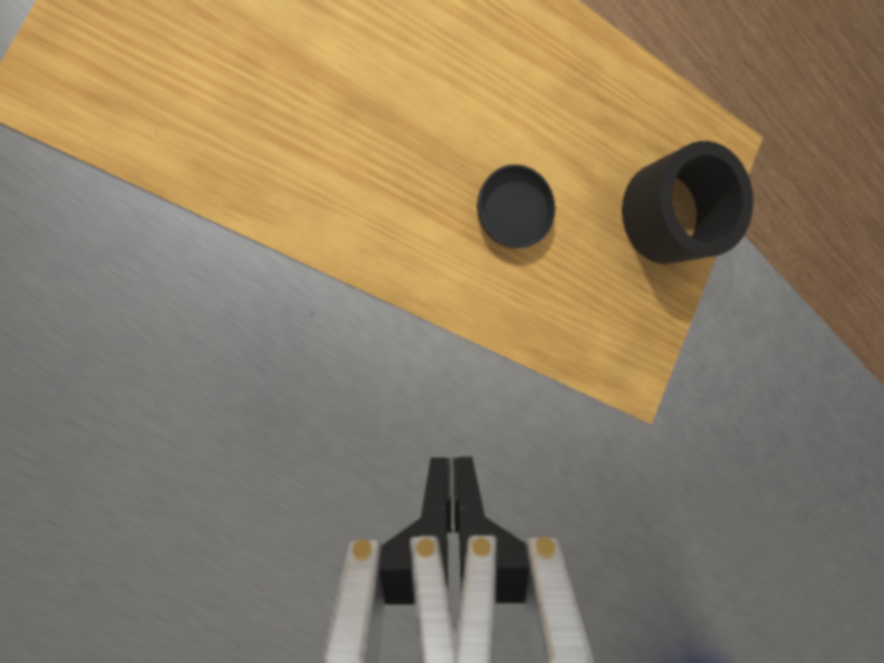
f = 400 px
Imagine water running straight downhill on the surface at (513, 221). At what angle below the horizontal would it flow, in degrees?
0°.
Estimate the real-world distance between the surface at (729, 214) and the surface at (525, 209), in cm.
19 centimeters.
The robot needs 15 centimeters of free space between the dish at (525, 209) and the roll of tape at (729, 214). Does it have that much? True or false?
False.
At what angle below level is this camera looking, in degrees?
76°.
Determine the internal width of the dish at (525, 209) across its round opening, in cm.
7 centimeters.
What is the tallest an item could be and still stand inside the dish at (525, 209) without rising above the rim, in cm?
1 centimeter.
